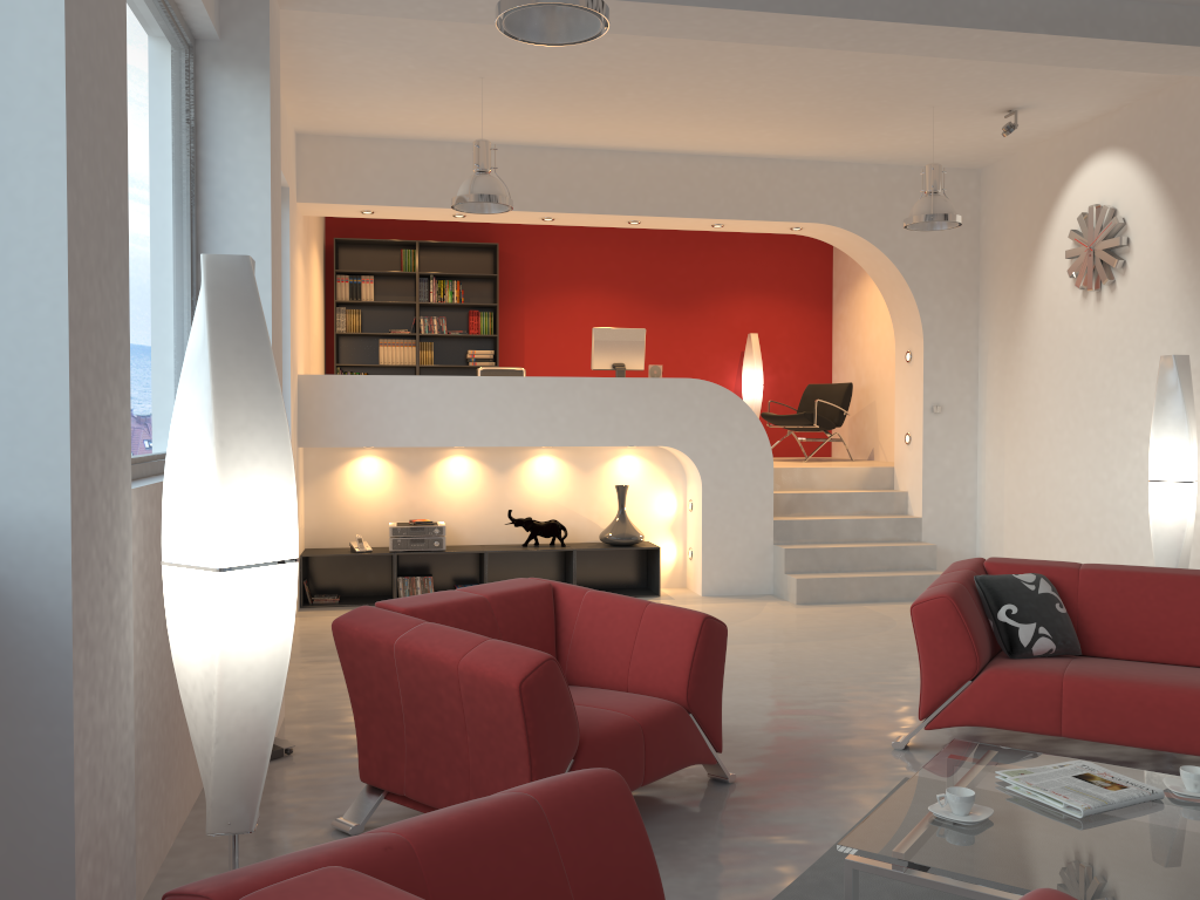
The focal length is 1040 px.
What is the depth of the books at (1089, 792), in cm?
308.0
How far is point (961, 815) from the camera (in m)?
2.858
